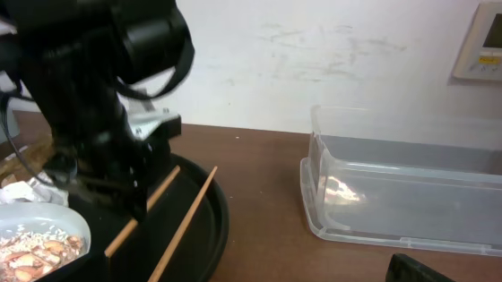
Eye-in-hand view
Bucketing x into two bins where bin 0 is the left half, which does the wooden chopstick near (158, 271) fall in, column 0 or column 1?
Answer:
column 0
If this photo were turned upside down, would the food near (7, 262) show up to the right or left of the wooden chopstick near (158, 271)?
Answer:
right
